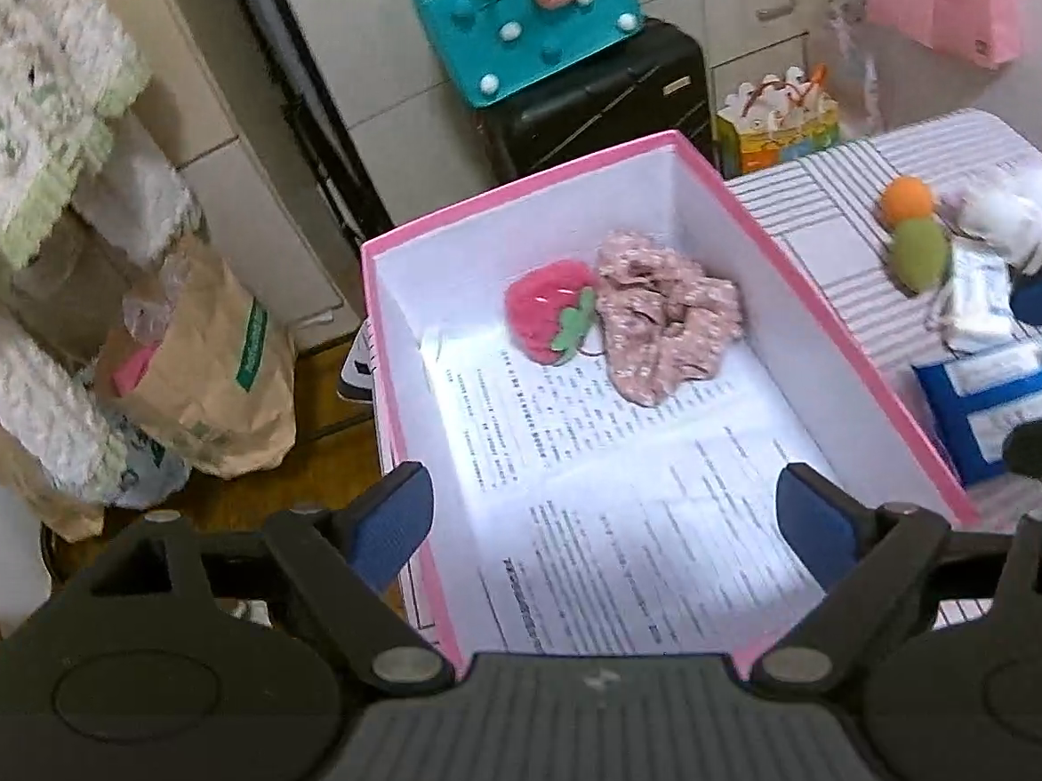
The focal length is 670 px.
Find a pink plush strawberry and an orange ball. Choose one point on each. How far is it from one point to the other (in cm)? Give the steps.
Pink plush strawberry: at (548, 307), depth ≈ 40.5 cm
Orange ball: at (906, 199), depth ≈ 43.7 cm
Offset in the image plane ≈ 26.4 cm
Depth offset = 43.7 - 40.5 = 3.2 cm
Distance = √(offset in the image plane² + depth offset²) = √(26.4² + 3.2²) = 26.6 cm
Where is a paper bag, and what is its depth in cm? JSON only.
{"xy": [208, 375], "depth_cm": 89.9}
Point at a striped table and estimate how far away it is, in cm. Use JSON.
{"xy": [841, 196], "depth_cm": 49.4}
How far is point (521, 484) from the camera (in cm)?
37.9
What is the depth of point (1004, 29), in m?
0.838
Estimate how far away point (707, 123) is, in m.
1.063
